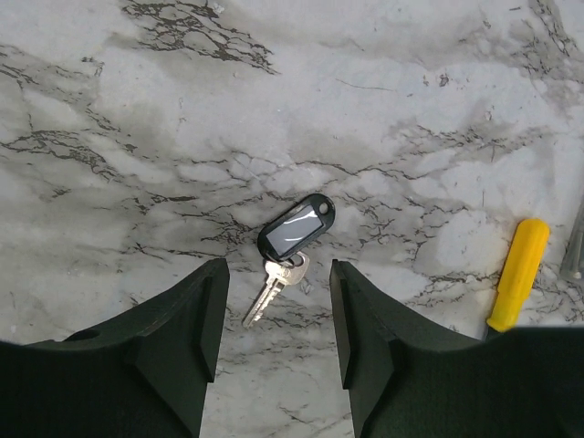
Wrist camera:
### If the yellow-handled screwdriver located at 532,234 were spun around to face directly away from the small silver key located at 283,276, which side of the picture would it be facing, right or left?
right

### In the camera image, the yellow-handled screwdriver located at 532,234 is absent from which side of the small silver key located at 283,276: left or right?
left

